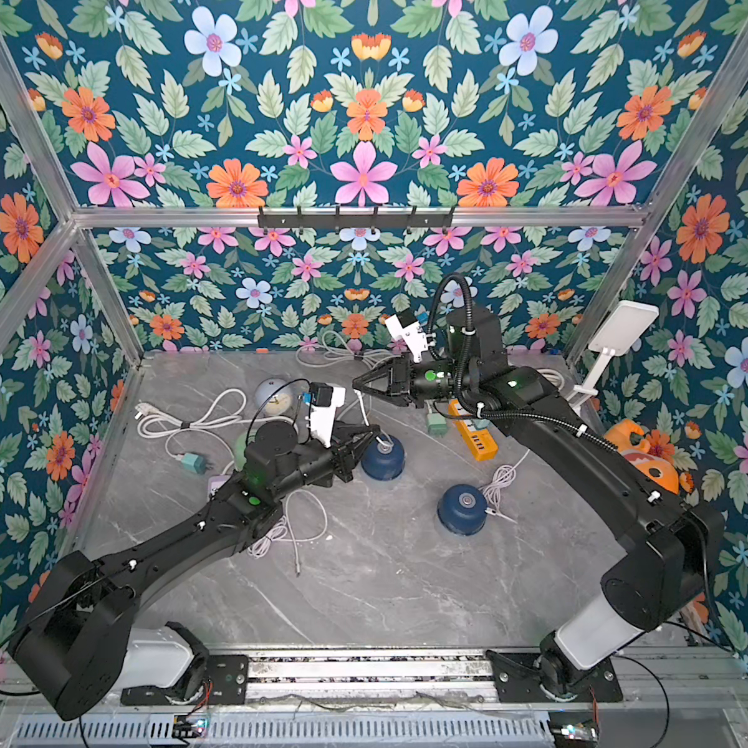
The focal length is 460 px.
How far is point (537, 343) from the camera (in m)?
1.236
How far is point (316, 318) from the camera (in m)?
1.183
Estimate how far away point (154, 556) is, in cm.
48.5
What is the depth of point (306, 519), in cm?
93.5
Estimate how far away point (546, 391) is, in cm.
56.7
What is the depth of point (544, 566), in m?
0.879
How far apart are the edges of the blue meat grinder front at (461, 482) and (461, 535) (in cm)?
9.5
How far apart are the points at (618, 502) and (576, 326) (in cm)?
86.4
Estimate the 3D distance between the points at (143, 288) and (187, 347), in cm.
20.2
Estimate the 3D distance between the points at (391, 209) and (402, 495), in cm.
60.0
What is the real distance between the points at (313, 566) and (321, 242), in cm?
68.5
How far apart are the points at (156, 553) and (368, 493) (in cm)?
55.2
